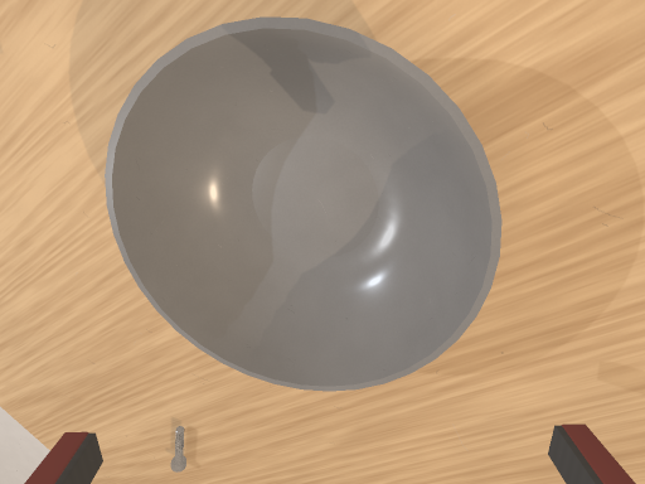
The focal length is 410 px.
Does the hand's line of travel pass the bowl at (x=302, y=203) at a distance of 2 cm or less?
no
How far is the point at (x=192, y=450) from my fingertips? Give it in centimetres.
26.1
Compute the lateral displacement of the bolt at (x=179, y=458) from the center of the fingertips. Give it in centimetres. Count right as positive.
-10.7
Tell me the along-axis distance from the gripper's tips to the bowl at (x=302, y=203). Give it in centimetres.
11.2
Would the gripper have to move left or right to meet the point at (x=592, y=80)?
right
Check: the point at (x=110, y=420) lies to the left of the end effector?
yes
